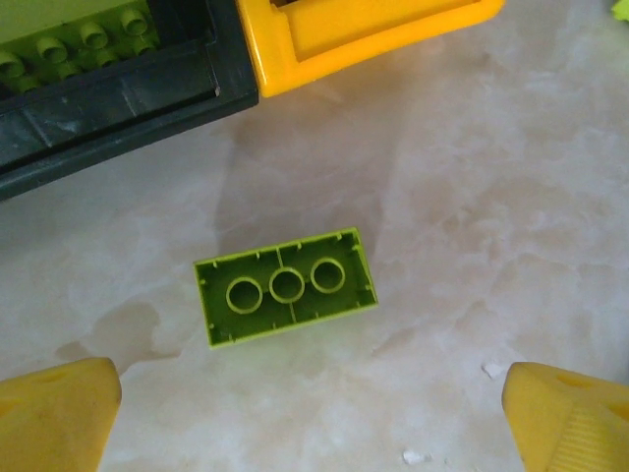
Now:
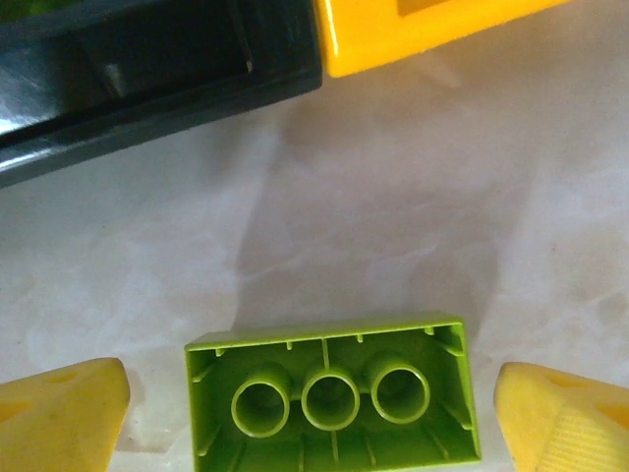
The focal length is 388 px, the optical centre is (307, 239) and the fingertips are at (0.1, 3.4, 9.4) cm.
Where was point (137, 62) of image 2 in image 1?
[147, 94]
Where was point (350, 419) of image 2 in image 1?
[300, 294]
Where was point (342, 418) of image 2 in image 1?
[295, 292]
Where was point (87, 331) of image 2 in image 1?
[112, 281]
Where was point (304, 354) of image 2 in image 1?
[267, 263]
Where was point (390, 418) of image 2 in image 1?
[323, 290]
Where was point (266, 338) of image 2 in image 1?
[244, 252]
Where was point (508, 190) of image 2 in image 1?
[381, 160]
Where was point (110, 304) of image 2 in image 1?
[127, 260]
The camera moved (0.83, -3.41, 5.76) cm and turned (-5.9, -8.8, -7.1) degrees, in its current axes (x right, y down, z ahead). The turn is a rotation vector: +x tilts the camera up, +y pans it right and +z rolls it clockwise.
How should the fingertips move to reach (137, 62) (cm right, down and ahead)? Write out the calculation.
In image 1: (147, 94)
Lens distortion: small
Corrected for the turn = (147, 94) rotated by (5.9, 8.8, 7.1) degrees = (228, 39)
Shift in x = 228 - 137 = 91 px
Pixels from centre = 228 - 307 = -79 px
Depth = (focal length × move right - pixels from centre × move ahead) / shift = (388 × 0.83 - (-79) × 5.76) / 91 = (322.04 - (-455.04)) / 91 = 777.08 / 91 = 8.5 cm
Right of the camera = (x - centre x) × depth / focal length = (137 - 307) × 8.5 / 388 = -3.7 cm
Down from the camera = (y - centre y) × depth / focal length = (62 - 239) × 8.5 / 388 = -3.9 cm
Offset = (right, down, depth) - fingertips = (-3.7, -3.9, 8.5) - (0.1, 3.4, 9.4) = (-3.8, -7.3, -0.9) cm
Between the fingers? no
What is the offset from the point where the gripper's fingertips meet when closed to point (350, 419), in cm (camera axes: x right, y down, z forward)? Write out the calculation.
In image 1: (300, 294)
Lens distortion: small
Corrected for the turn = (300, 294) rotated by (5.9, 8.8, 7.1) degrees = (355, 256)
Shift in y = 256 - 419 = -163 px
Pixels from centre = 256 - 239 = 17 px
Depth = (focal length × move down - pixels from centre × move ahead) / shift = (388 × (-3.41) - 17 × 5.76) / (-163) = (-1323.08 - 97.92) / (-163) = -1421 / (-163) = 8.7 cm
Right of the camera = (x - centre x) × depth / focal length = (350 - 307) × 8.7 / 388 = 1.0 cm
Down from the camera = (y - centre y) × depth / focal length = (419 - 239) × 8.7 / 388 = 4.0 cm
Offset = (right, down, depth) - fingertips = (1.0, 4.0, 8.7) - (0.1, 3.4, 9.4) = (0.9, 0.6, -0.7) cm
Between the fingers? yes
